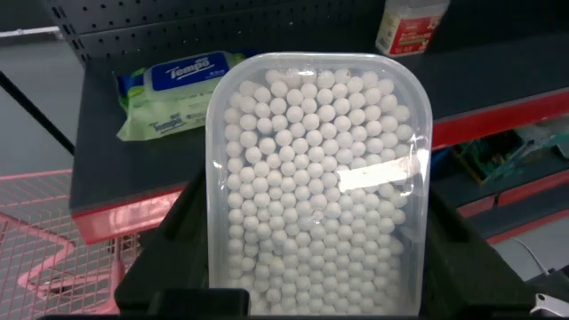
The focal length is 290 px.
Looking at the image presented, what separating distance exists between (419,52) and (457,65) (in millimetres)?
64

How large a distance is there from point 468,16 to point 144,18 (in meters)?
0.607

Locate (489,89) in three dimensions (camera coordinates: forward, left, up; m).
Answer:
(0.440, -0.308, 0.114)

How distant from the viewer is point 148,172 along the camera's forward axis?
336 mm

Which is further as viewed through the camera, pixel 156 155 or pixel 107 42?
pixel 107 42

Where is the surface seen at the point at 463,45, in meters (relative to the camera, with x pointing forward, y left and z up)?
(0.516, -0.316, 0.211)

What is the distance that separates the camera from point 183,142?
36.3 centimetres

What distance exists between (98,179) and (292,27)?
412mm

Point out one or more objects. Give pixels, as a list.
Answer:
- pink cart (36, 258)

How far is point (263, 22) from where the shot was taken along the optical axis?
0.524 meters

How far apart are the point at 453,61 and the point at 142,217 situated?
520 mm

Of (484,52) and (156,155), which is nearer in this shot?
(156,155)

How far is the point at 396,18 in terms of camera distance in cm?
44.3

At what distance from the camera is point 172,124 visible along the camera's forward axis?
0.353 m

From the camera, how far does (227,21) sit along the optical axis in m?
0.504

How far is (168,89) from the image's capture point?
344 mm

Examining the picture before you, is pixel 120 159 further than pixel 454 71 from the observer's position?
No

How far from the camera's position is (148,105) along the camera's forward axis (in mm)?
337
